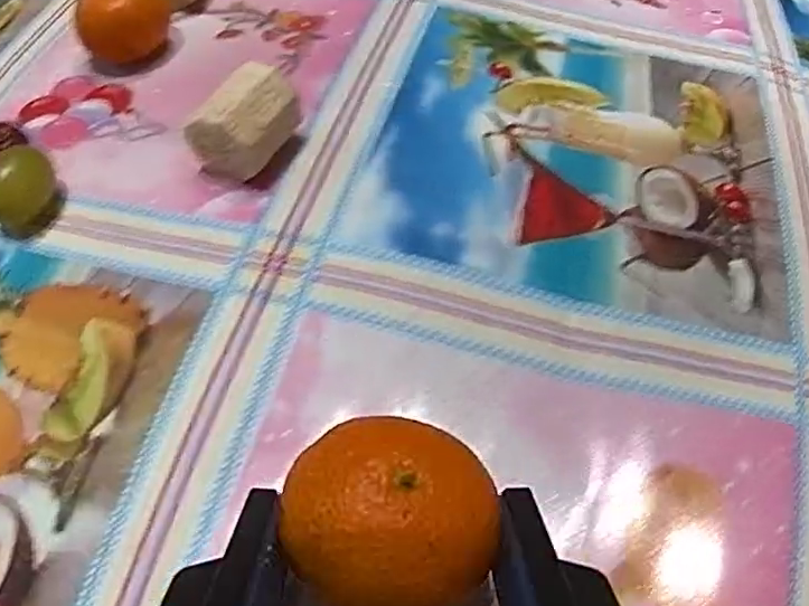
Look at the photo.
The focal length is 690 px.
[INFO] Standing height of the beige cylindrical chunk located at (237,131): 2.5 cm
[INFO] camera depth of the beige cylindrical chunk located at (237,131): 17.6 cm
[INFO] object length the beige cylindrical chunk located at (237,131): 3.4 cm
